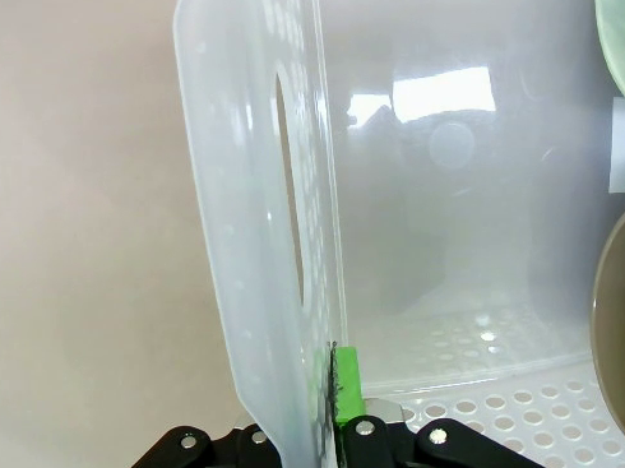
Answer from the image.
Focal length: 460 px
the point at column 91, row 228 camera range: 7.6 inches.
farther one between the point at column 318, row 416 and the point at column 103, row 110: The point at column 103, row 110.
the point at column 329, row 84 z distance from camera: 6.8 inches.
